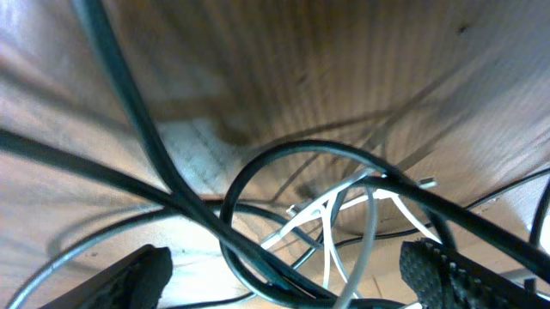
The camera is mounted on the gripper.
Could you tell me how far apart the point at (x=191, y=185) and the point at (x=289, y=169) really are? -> about 40 mm
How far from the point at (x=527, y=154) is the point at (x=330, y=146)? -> about 172 mm
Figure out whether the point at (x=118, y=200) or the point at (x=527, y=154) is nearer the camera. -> the point at (x=118, y=200)
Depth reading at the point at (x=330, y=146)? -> about 103 mm
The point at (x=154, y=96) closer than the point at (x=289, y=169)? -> yes
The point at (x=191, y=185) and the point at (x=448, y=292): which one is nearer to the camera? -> the point at (x=448, y=292)
